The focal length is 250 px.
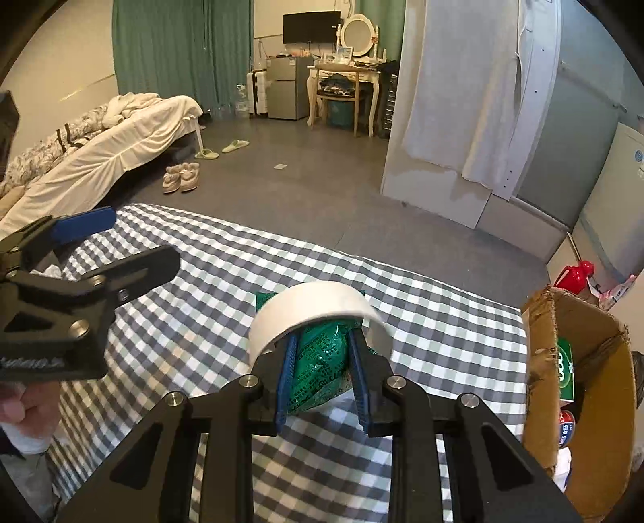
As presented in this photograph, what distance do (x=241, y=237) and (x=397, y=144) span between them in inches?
45.08

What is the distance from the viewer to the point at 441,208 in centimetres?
124.4

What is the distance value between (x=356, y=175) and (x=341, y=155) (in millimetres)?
361

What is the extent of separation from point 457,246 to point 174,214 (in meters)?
1.22

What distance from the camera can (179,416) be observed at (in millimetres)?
57

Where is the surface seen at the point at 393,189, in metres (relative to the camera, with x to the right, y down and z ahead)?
(0.402, -0.454, 1.316)

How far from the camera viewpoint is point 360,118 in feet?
6.88

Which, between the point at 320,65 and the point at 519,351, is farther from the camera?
the point at 320,65

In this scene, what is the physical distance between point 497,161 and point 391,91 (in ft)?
4.77

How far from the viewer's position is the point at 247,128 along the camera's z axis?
2315mm

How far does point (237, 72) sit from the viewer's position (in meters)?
2.57

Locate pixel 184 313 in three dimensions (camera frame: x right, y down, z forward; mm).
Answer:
(-127, 40, 202)

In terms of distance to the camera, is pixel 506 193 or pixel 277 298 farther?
pixel 506 193

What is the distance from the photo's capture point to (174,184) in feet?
4.58

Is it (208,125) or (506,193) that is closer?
(506,193)

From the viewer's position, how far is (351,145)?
195.2 centimetres

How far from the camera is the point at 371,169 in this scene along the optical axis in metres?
1.62

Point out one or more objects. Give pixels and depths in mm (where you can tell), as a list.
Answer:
- open cardboard box [604, 382]
- white tape roll [314, 302]: 118 mm
- green printed packet [322, 362]: 108 mm
- checked tablecloth [226, 282]: 221 mm
- green carton [566, 370]
